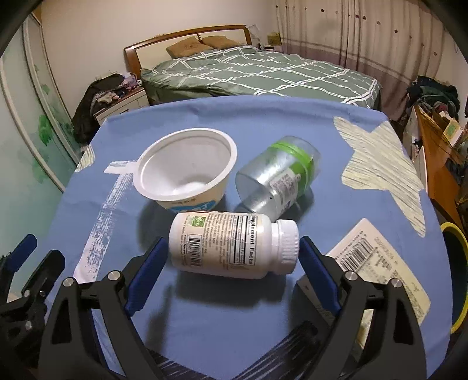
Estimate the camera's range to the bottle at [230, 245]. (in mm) It's 102 mm away.
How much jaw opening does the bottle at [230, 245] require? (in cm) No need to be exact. About 4 cm.
